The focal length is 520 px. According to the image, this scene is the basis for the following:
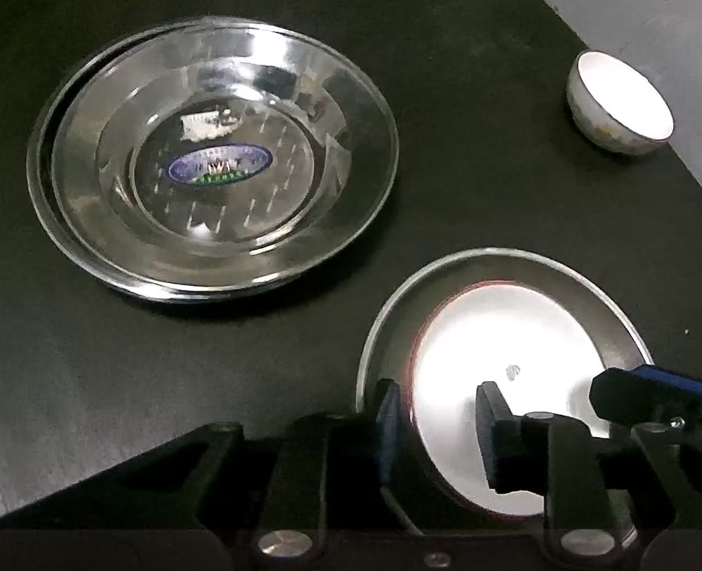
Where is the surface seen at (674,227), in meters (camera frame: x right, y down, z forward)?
(0.223, -0.040, 0.304)

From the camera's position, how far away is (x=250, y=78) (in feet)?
0.827

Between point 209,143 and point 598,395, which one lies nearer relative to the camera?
point 598,395

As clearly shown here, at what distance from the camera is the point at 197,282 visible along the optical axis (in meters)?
0.186

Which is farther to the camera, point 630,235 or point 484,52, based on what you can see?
point 484,52

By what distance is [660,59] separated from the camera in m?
0.335

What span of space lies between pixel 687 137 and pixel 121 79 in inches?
15.96

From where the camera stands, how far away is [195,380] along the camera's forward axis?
0.650 feet

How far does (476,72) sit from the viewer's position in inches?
12.79

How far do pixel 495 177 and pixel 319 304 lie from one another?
0.132 meters

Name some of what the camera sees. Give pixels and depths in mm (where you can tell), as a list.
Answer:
- table (500,85): 324 mm
- metal plate (610,306)
- white plate (500,347): 173 mm

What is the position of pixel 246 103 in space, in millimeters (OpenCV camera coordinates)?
(-56, -92, 251)

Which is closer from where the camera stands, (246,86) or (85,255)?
(85,255)

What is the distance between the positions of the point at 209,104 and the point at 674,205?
1.039 feet

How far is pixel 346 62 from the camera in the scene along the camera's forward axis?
0.809 ft

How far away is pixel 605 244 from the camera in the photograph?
11.01 inches

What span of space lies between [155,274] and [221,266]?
0.028m

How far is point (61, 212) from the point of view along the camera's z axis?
0.180m
